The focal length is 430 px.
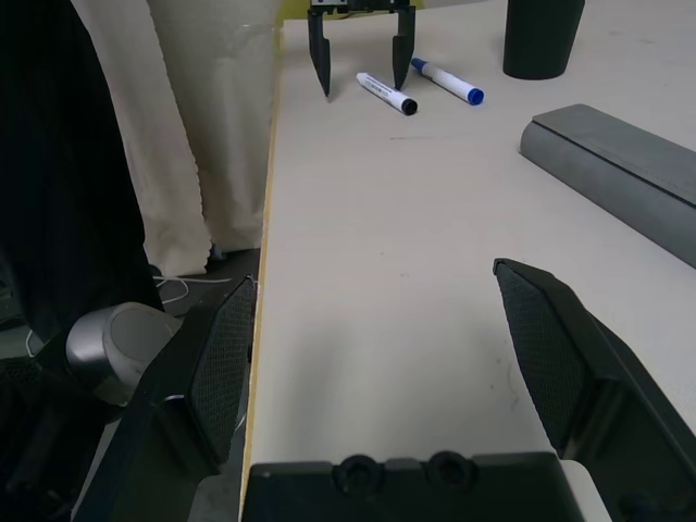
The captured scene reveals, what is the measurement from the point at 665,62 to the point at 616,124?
0.22 m

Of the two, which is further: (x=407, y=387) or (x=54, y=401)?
(x=54, y=401)

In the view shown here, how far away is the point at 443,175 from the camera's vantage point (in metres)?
0.32

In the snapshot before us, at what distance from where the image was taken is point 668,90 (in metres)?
0.38

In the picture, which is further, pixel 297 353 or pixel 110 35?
pixel 110 35

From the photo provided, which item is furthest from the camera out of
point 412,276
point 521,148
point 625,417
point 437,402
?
point 521,148

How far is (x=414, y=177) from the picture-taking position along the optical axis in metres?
0.32

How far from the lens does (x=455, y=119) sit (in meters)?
0.38

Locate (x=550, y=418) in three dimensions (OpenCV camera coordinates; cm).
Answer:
(4.5, 3.4, 9.3)

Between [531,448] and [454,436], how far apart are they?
3.0 centimetres

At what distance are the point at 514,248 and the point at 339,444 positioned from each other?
0.15 m

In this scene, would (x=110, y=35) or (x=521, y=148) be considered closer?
(x=521, y=148)

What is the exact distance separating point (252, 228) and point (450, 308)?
119.2 centimetres

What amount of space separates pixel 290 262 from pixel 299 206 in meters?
0.06

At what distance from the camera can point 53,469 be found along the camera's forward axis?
33.3 centimetres

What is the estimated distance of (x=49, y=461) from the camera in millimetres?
331

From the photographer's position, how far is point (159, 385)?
8.2cm

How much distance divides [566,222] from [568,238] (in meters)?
0.02

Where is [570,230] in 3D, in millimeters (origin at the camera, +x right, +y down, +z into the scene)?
(138, -19, 258)

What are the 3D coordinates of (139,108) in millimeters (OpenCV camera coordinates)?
(-490, -368, 1018)

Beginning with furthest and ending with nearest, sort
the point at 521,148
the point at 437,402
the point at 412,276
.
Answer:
the point at 521,148, the point at 412,276, the point at 437,402

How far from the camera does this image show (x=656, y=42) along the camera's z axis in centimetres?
47.4

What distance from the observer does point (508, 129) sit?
14.05 inches
